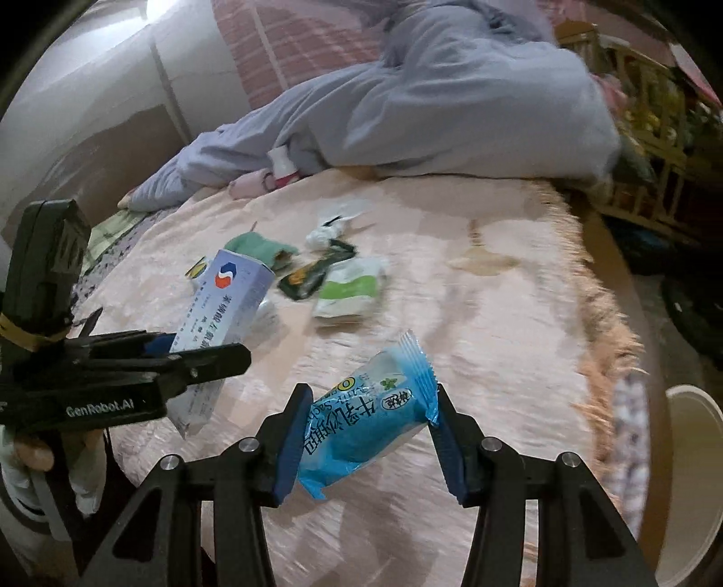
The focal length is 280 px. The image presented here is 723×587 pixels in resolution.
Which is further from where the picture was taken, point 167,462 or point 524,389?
point 524,389

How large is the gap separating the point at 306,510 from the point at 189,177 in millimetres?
956

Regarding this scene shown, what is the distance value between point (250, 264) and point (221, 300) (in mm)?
27

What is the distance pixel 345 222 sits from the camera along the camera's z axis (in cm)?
35.4

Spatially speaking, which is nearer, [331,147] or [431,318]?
[431,318]

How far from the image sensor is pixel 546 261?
0.695ft

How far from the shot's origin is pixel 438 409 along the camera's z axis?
0.10 metres

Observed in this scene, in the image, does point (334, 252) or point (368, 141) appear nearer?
point (334, 252)

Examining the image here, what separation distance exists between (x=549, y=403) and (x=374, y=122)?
0.37 m

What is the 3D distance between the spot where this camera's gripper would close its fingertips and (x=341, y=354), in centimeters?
9.8

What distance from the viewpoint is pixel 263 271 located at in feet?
0.49

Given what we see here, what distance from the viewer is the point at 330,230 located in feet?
1.10

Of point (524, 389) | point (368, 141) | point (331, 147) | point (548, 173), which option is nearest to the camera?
point (524, 389)

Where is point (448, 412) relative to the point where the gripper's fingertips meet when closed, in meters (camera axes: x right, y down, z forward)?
(0.030, -0.003, -0.034)

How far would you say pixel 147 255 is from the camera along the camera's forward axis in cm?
55.4

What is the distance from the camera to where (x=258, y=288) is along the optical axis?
0.492ft

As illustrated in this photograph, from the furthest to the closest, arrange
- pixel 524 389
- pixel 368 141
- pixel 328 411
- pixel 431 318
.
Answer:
pixel 368 141 > pixel 431 318 > pixel 524 389 > pixel 328 411

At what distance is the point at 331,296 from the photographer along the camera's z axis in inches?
10.00

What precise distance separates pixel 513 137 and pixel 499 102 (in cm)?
4.4

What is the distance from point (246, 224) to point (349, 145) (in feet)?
0.82

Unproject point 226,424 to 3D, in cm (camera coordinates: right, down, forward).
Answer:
(-11.6, 8.8, 20.3)

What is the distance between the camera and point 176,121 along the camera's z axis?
1307 millimetres

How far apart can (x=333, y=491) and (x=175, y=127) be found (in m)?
2.36

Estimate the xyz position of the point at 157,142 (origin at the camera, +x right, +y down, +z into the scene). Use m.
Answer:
(-1.418, -1.220, 1.212)

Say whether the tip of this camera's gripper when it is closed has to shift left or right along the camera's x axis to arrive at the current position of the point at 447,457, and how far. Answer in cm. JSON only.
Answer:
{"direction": "right", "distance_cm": 2.7}

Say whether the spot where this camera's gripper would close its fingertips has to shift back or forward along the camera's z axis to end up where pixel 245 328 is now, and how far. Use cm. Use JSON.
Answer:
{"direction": "forward", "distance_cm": 2.0}

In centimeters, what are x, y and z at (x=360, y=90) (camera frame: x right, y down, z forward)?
(-0.5, -34.1, 31.1)
